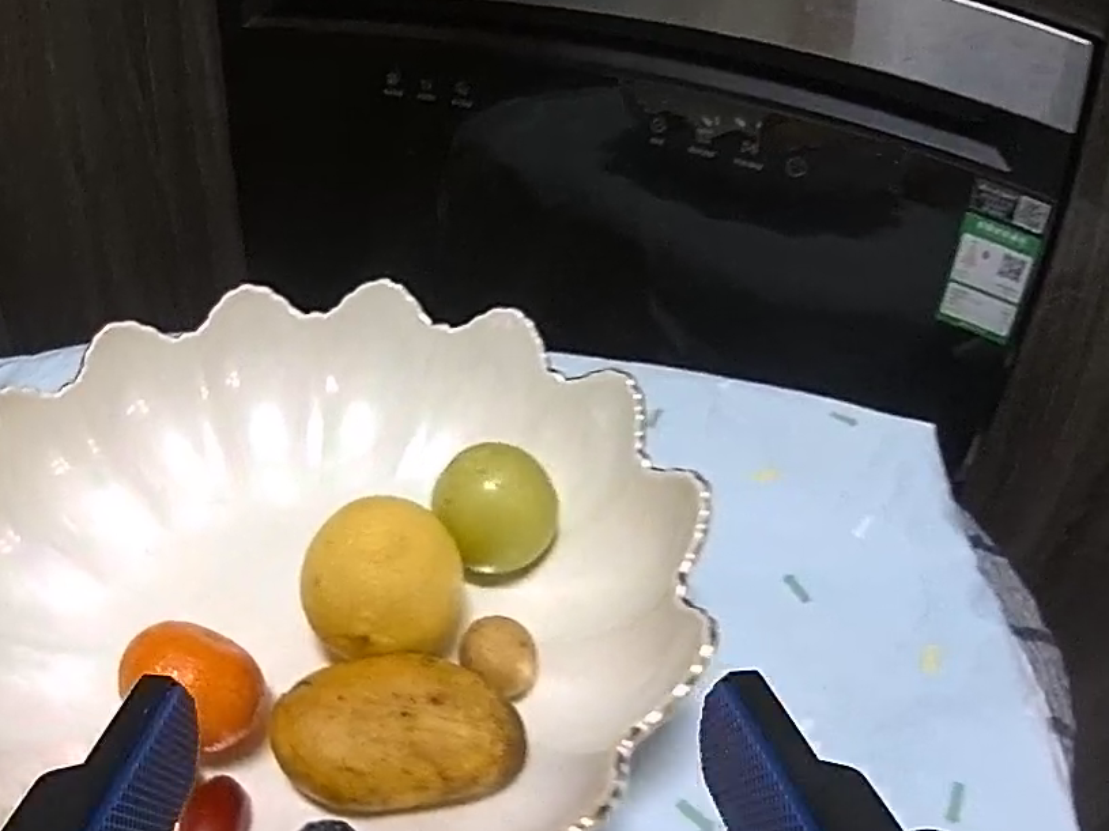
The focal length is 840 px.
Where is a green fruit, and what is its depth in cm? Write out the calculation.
Location: (494, 510)
Edges: (467, 448), (530, 568)
Size in pixels = √((530 − 467)² + (568 − 448)²) = 136 px
Physical size ≈ 5.0 cm
Distance = focal length × physical size / size in pixels = 840 × 5.0 / 136 = 30.9 cm
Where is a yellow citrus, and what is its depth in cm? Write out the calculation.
Location: (383, 578)
Edges: (299, 579), (462, 575)
Size in pixels = √((462 − 299)² + (579 − 575)²) = 163 px
Physical size ≈ 5.2 cm
Distance = focal length × physical size / size in pixels = 840 × 5.2 / 163 = 26.8 cm
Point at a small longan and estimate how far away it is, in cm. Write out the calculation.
Location: (501, 656)
Edges: (468, 627), (536, 679)
Size in pixels = √((536 − 468)² + (679 − 627)²) = 86 px
Physical size ≈ 2.8 cm
Distance = focal length × physical size / size in pixels = 840 × 2.8 / 86 = 27.3 cm
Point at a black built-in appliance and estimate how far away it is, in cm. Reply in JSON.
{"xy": [641, 177], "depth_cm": 46.6}
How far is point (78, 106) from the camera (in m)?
0.55
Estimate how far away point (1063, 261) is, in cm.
33.9
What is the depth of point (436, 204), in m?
0.56
